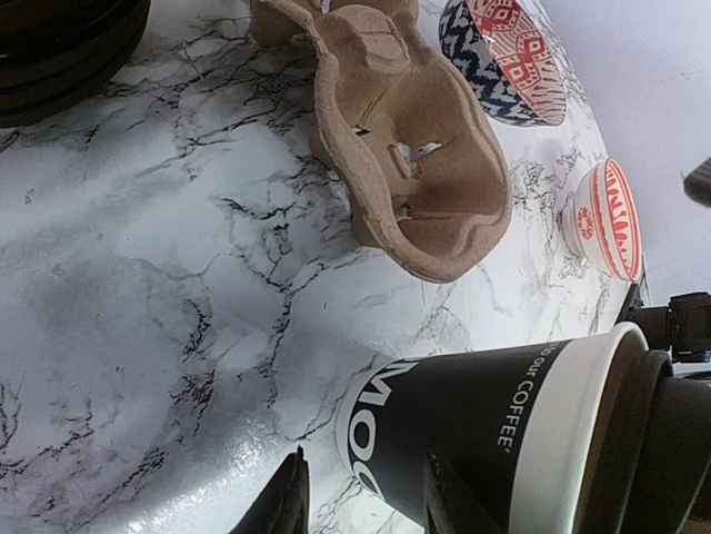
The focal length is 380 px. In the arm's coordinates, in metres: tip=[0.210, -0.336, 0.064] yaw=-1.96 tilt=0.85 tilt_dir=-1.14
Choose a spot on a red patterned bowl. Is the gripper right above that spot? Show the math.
Red patterned bowl: at (601, 225)
Where the gripper would land: (279, 427)
Error right in the picture ≈ 0.245 m
Error up in the picture ≈ 0.112 m
Picture right, in the arm's axes = (cos(yaw), sin(yaw)) = (cos(-1.96), sin(-1.96)) = (-0.379, -0.925)
Picture up, in the arm's axes = (-sin(yaw), cos(yaw)) = (0.925, -0.379)
Move = error right × picture right + error up × picture up = 0.245 × (-0.379, -0.925) + 0.112 × (0.925, -0.379) = (0.011, -0.269) m
Goal = tip + move = (0.210, -0.336) + (0.011, -0.269) = (0.221, -0.605) m
Distance to move = √(0.011² + (-0.269)²) = 0.269 m
Lined up (within 0.02 m)? 0.269 ≥ 0.02, so no
